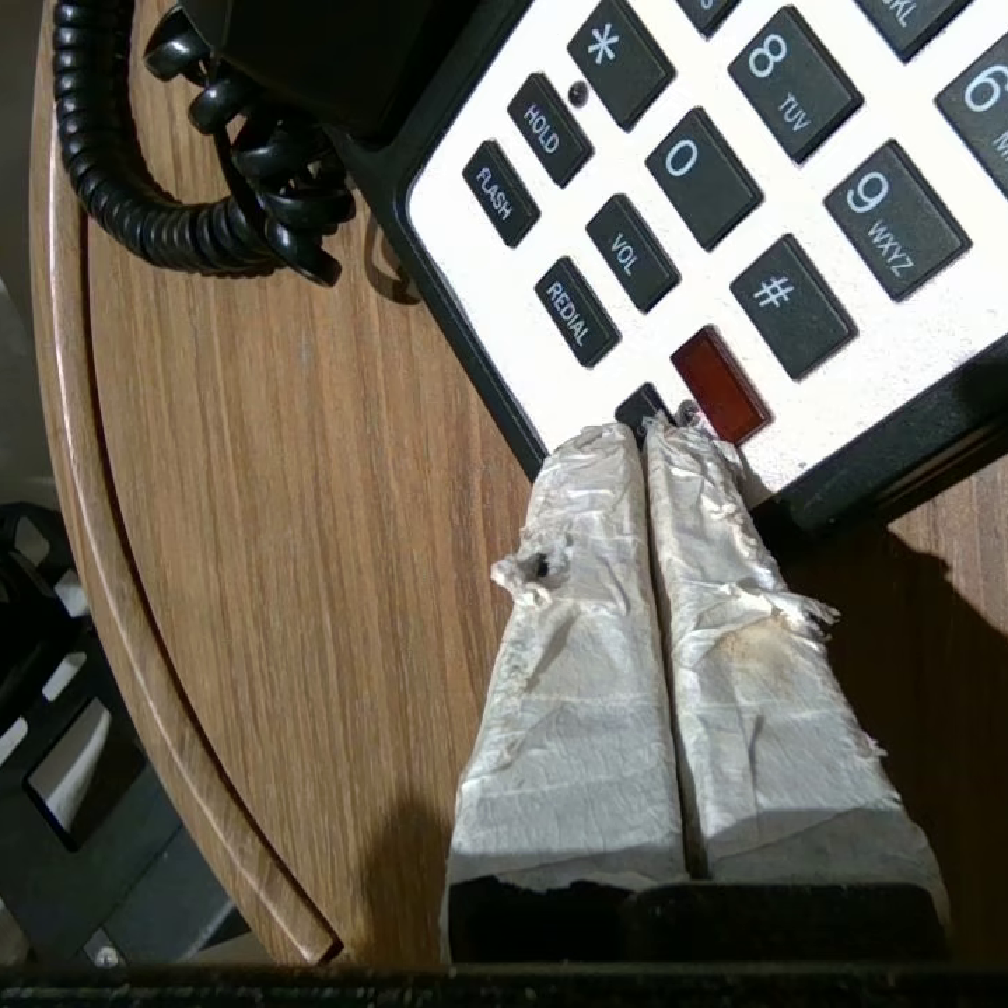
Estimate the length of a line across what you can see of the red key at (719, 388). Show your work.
Physical span ≈ 1.5 cm
Edge pixels: (689, 341), (751, 437)
Span in the image = √((751 - 689)² + (437 - 341)²) = 114 px
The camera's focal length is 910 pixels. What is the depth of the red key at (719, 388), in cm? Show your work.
Distance = focal length · physical span / span in the image = 910 · 1.5 / 114 = 12.0 cm
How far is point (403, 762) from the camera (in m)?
0.215
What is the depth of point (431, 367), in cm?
19.5
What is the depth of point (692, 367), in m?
0.120
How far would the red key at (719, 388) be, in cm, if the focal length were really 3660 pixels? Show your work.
Distance = focal length · physical span / span in the image = 3660 · 1.5 / 114 = 48.2 cm
